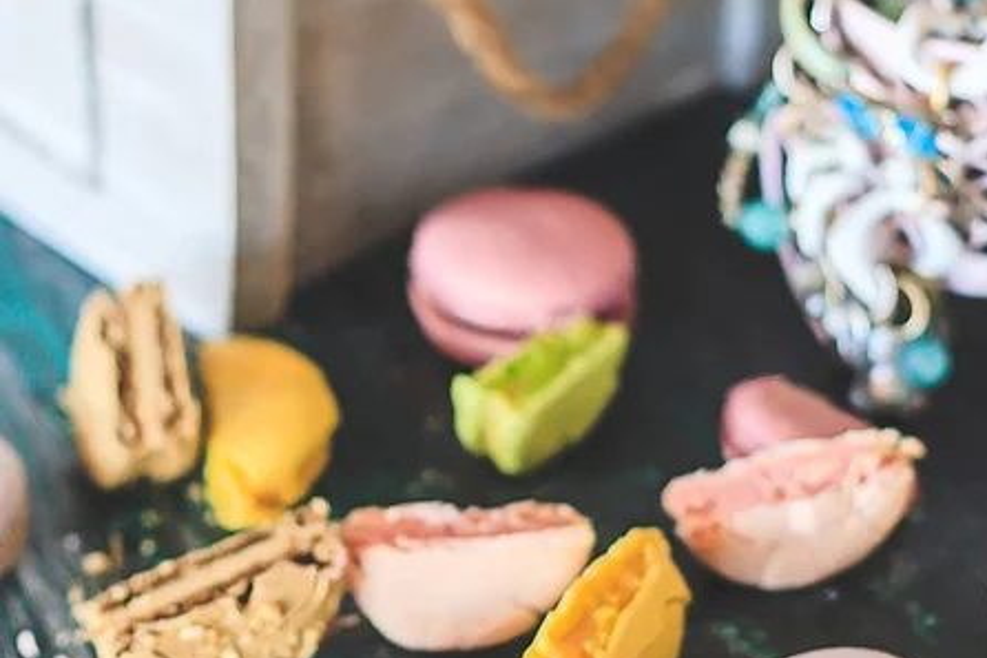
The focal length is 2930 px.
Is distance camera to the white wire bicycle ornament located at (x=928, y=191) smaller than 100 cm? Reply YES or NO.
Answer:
YES
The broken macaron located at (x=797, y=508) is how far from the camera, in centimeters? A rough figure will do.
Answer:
approx. 55 cm
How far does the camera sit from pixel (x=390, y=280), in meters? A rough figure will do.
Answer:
approx. 0.64 m
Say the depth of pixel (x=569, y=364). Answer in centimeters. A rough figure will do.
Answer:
approx. 58 cm
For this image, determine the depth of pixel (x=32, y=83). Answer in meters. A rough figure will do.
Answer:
approx. 0.63 m
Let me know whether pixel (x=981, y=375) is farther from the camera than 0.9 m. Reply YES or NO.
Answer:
NO
